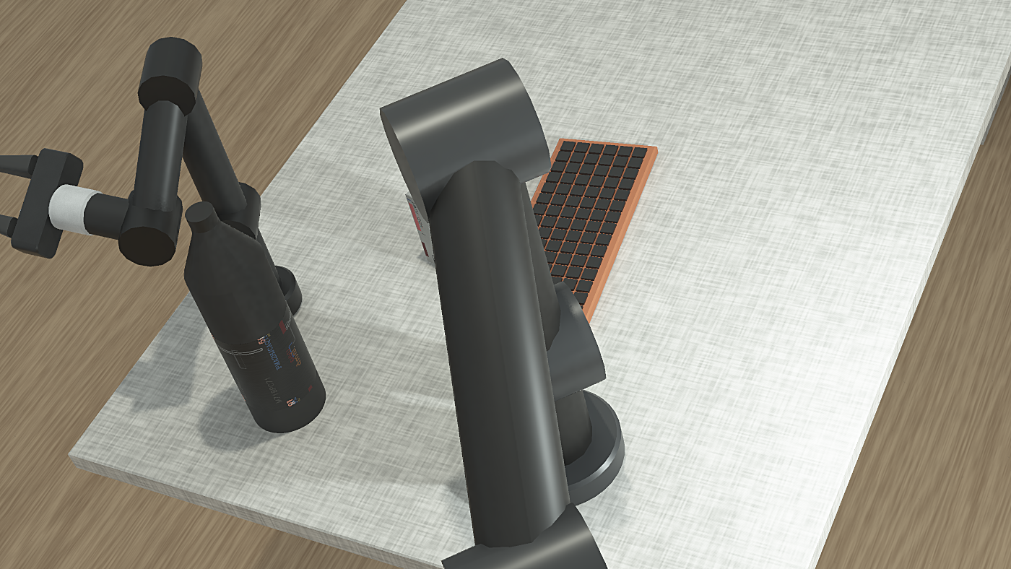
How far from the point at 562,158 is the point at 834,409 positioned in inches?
20.35

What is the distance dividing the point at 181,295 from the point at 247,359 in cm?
156.5

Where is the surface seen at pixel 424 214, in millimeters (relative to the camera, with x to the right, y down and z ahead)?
(-71, -61, 1409)

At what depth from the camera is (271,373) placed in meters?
1.754

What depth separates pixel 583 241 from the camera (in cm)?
191.4

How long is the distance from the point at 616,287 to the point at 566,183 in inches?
7.15

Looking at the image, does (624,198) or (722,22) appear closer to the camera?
(624,198)

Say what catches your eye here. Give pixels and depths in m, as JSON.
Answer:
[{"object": "keyboard", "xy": [588, 211], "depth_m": 1.947}]

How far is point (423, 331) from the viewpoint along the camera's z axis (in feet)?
6.197

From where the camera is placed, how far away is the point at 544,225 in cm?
194.5

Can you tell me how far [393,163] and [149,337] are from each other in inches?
48.92

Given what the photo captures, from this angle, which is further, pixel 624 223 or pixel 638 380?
pixel 624 223

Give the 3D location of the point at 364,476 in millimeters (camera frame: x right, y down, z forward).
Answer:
(-154, 209, 1759)

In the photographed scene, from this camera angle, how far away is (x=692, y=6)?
2.207 meters

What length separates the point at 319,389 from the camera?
1.828m

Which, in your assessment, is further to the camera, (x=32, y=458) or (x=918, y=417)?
(x=32, y=458)

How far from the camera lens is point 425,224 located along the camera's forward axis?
190.3cm

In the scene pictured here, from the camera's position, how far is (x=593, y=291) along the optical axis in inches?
73.19
